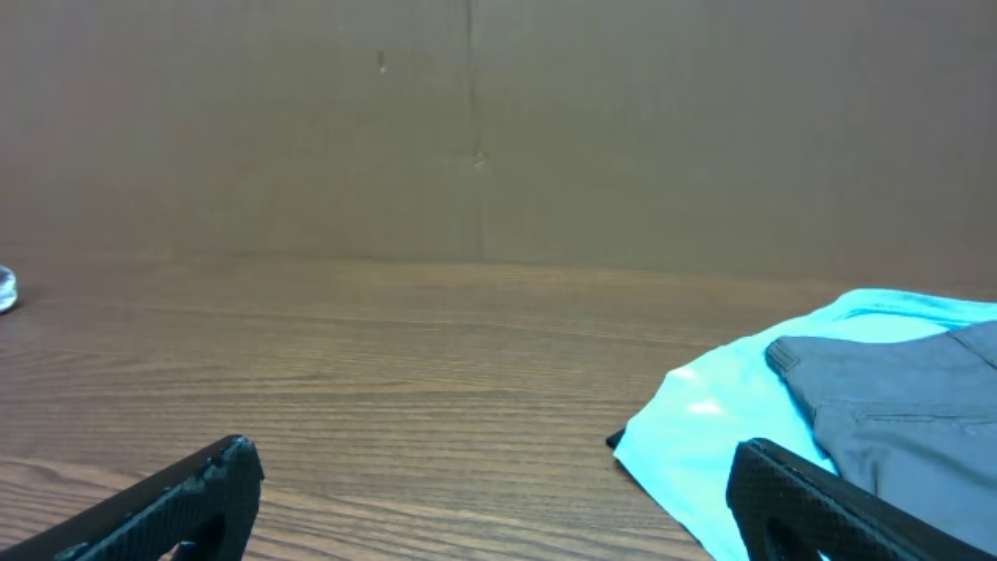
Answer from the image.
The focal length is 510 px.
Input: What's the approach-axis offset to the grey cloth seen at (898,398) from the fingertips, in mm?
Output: 210 millimeters
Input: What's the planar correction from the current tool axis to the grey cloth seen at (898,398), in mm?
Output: Right by 277 millimeters; down by 147 millimeters
